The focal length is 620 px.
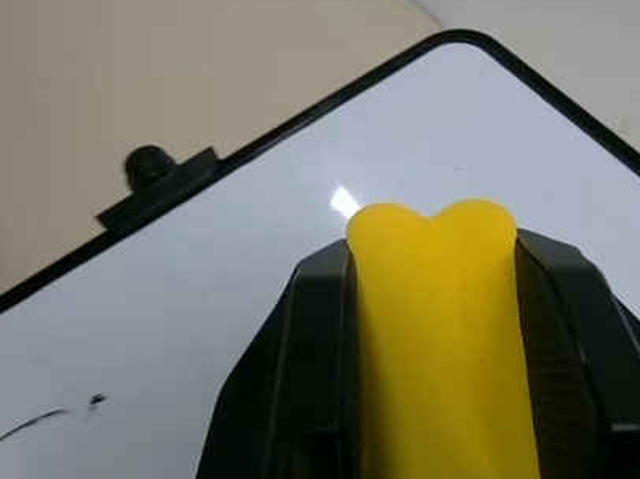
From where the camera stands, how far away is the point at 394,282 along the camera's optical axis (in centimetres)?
9.3

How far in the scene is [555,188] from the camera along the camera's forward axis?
0.437 feet

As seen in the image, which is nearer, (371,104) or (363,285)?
(363,285)

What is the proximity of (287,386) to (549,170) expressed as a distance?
0.304 ft

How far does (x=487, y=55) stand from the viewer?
0.156 metres

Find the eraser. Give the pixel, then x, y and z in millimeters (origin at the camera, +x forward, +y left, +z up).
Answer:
(442, 363), at (89, -18, -18)

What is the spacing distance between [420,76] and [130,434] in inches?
4.20

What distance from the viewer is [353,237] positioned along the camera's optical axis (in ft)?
0.321

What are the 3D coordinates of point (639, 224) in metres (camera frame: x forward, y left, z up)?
(0.124, -0.067, 0.003)

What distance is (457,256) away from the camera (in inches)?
3.67

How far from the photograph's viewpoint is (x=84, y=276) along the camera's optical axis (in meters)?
0.148

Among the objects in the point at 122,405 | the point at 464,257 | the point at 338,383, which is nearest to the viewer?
the point at 338,383

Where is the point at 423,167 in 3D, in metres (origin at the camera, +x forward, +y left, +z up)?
(0.144, -0.024, 0.017)

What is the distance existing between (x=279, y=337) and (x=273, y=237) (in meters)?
0.068

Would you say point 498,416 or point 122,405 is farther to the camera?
point 122,405

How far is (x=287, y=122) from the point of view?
158mm

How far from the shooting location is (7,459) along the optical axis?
131mm
